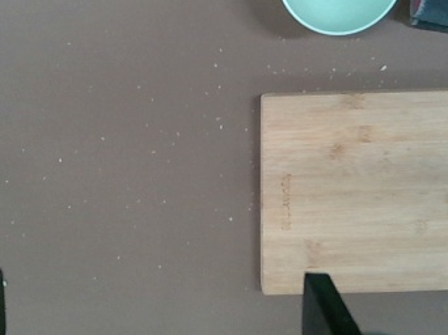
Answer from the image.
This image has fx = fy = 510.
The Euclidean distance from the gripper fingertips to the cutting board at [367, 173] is 438 mm.
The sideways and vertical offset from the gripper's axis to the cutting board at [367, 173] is 206 mm to the right and 65 mm down.
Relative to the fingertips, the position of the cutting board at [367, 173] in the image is higher.
